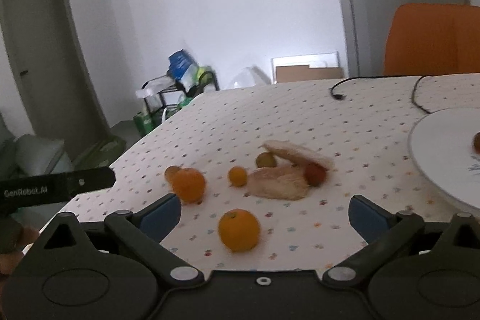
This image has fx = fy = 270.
> Is a leftward sweep from the image centre the one that risks meeting the brown fruit seen at (x=314, y=174)?
no
> If the image were flipped only top to bottom, which side of the orange fruit seen at (x=238, y=227) would the brown fruit seen at (x=314, y=174) be on, right or left?
right
